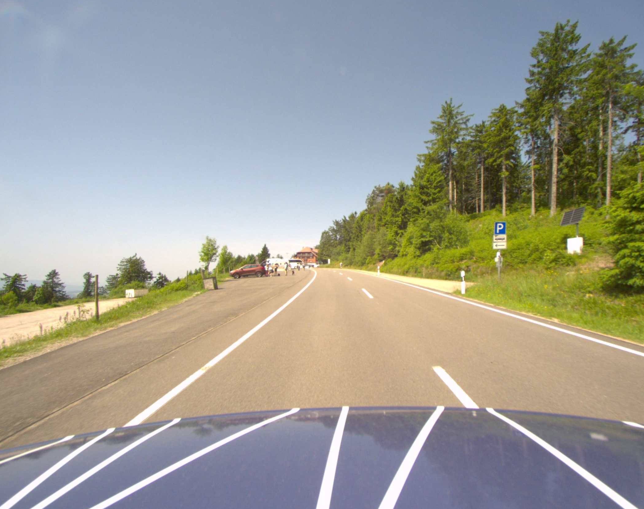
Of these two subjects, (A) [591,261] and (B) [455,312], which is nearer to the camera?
(B) [455,312]

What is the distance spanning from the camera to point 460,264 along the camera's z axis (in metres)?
23.8

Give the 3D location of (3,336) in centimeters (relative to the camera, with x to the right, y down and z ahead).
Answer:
(-3665, 950, 3560)

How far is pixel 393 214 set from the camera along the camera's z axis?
47.2m

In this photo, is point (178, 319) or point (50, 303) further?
point (50, 303)

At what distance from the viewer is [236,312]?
34.0 ft

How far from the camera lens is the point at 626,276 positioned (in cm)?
694

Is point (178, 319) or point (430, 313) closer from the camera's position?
point (430, 313)

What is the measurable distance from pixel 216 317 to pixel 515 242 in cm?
2254

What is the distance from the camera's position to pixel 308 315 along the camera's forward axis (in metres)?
8.99

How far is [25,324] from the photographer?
43.7 m

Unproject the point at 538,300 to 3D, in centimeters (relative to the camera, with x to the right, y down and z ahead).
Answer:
(804, 168, 967)

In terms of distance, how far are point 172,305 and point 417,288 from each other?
43.6ft

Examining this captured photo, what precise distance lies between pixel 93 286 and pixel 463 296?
1415 centimetres

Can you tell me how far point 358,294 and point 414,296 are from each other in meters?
2.77

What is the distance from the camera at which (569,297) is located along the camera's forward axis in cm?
900

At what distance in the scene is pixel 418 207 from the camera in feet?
138

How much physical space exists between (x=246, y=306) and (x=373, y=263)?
43.0 m

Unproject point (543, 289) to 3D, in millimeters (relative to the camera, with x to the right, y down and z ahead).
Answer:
(8615, 1350, 10129)

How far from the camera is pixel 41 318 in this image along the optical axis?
48987 millimetres

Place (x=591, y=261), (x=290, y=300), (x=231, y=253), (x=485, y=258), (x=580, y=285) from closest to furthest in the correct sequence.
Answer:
(x=580, y=285)
(x=290, y=300)
(x=591, y=261)
(x=485, y=258)
(x=231, y=253)

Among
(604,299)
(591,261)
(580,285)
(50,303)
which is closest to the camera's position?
(604,299)

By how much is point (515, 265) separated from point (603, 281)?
1301cm
